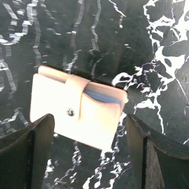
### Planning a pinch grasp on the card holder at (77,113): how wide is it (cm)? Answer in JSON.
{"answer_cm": 10.7}

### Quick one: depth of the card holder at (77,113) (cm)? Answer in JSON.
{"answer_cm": 20.1}

